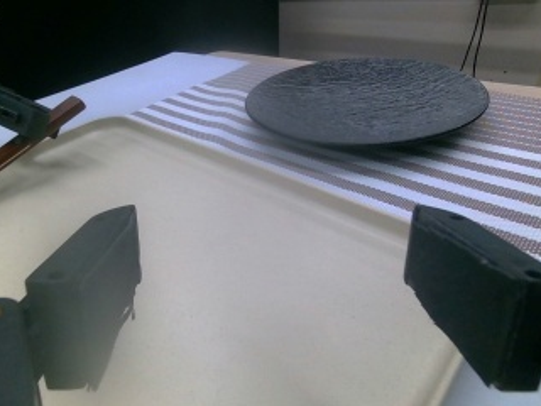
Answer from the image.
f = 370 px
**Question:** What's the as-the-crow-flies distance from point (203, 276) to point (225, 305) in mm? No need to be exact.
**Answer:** 24 mm.

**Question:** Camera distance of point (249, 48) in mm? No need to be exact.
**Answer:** 1258 mm.

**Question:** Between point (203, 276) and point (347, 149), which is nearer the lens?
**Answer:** Point (203, 276).

